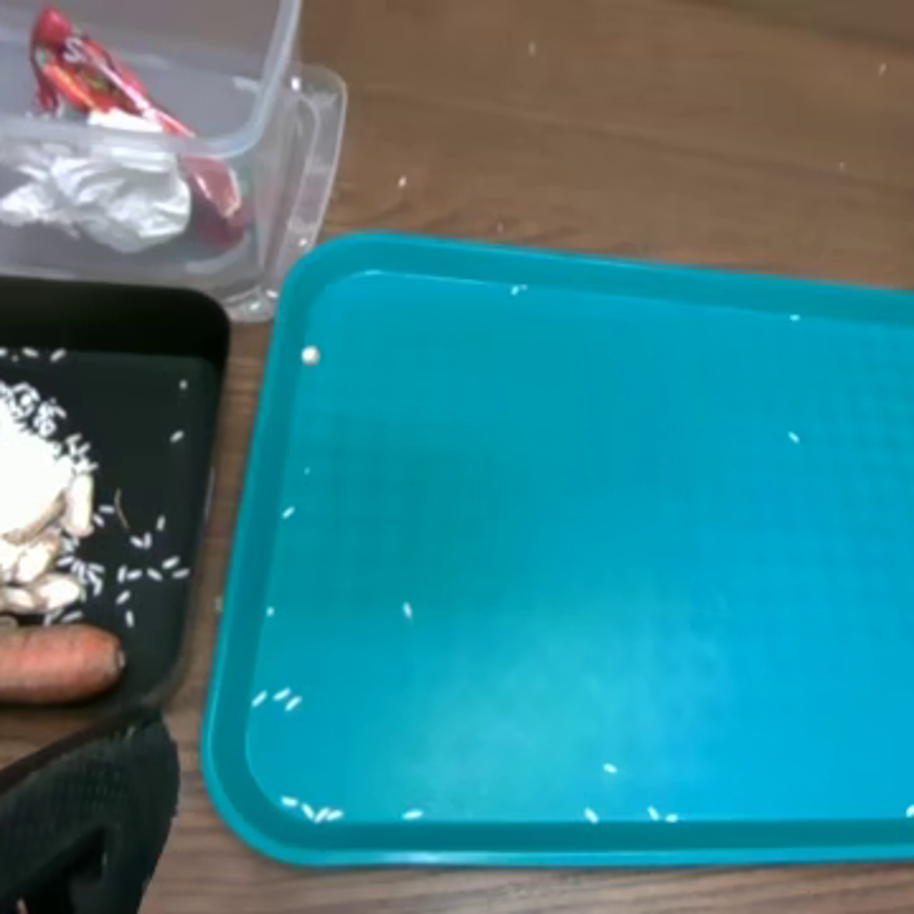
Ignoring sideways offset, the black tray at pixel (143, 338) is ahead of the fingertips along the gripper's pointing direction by 29.7 centimetres.
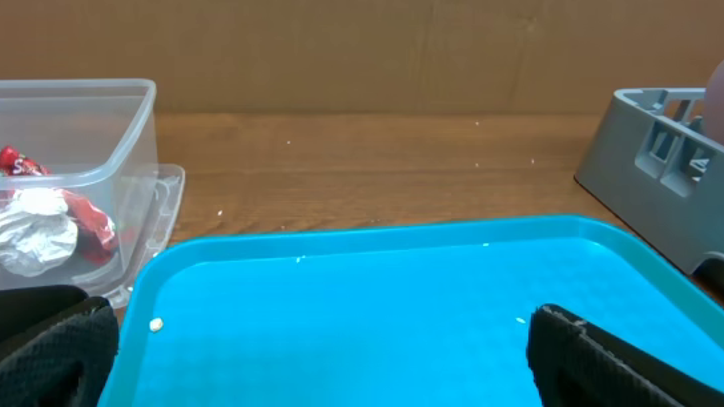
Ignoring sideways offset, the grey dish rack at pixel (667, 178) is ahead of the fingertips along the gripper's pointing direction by 26.7 centimetres.
